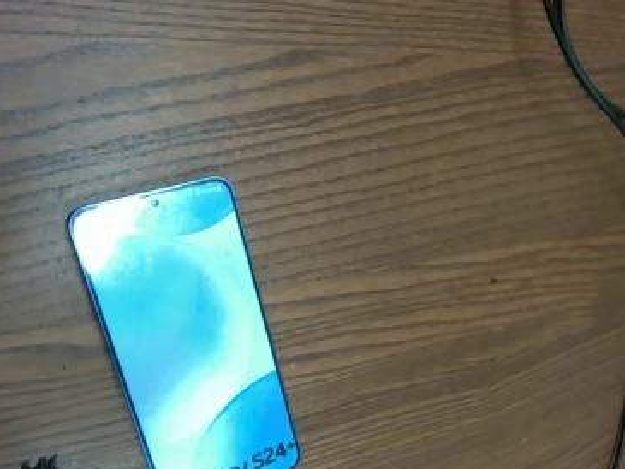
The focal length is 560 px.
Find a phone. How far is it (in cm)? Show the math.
Pixel: (158, 240)
Endpoints: (117, 370), (265, 320)
Size in the image = √((265 - 117)² + (370 - 320)²) = 156 px
Physical size ≈ 7.3 cm
Depth = focal length · physical size / size in the image = 560 · 7.3 / 156 = 26.2 cm
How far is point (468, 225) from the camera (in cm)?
35.2
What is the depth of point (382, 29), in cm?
30.5
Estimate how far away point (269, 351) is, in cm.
28.6
